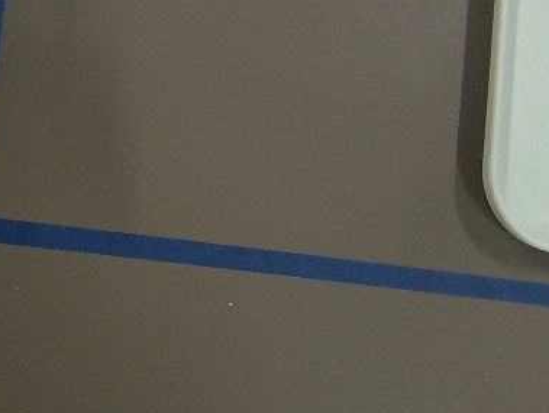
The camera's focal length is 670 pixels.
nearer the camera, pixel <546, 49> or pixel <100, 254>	pixel <100, 254>
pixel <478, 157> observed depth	0.309 metres
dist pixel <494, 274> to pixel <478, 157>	0.053 metres
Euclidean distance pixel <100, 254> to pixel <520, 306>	0.186 metres
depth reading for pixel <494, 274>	0.310 metres
